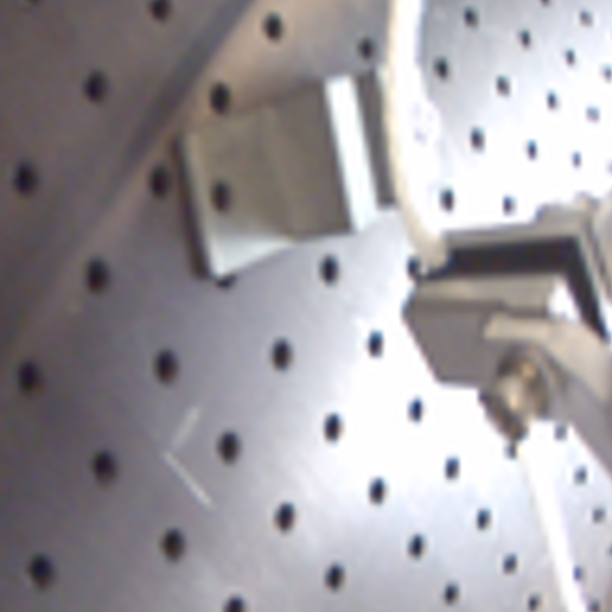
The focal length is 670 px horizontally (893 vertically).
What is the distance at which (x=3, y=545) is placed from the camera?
140 millimetres

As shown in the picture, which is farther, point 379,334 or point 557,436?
point 557,436

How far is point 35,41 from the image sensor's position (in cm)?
14.4

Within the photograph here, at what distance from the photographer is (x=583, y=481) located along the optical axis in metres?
0.28

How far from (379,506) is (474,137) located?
0.11 metres

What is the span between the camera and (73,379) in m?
0.15

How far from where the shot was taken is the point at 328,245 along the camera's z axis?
0.20m

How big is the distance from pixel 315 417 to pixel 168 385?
0.152 feet

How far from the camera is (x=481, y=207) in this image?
0.771 ft

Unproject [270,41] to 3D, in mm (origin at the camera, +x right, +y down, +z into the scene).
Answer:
(-10, -56, 183)

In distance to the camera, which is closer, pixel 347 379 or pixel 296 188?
pixel 296 188

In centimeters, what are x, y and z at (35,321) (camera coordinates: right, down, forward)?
(-6.2, 0.3, 14.5)

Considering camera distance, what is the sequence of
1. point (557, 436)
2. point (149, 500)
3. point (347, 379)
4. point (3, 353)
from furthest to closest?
point (557, 436) > point (347, 379) > point (149, 500) > point (3, 353)

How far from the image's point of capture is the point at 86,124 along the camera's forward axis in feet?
0.50

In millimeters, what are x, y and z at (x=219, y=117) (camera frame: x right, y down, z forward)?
(-23, -38, 176)

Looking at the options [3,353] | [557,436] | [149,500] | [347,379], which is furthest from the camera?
[557,436]

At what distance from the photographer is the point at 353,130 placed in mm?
164

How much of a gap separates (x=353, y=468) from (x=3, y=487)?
103mm

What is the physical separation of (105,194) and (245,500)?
0.07 metres

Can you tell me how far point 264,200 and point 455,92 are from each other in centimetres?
8.8

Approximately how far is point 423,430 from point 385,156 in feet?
0.25

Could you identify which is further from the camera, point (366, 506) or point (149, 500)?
point (366, 506)

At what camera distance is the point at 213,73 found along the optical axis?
0.565ft
